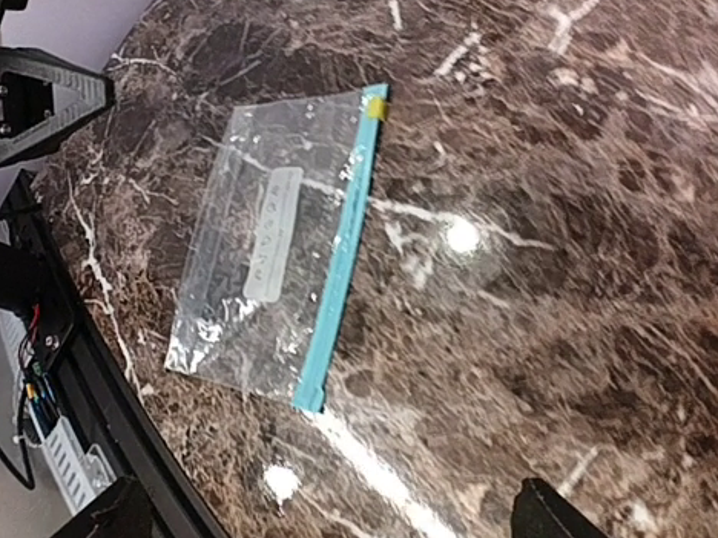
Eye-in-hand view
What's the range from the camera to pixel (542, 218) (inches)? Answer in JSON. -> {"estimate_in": 10}
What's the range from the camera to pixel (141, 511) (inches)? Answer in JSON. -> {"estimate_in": 4}
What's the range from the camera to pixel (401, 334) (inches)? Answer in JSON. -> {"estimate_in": 11}
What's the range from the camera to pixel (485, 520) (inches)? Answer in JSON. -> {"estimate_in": 9}
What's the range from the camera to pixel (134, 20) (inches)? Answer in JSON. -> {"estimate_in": 23}
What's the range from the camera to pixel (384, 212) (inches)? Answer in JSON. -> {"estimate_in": 12}
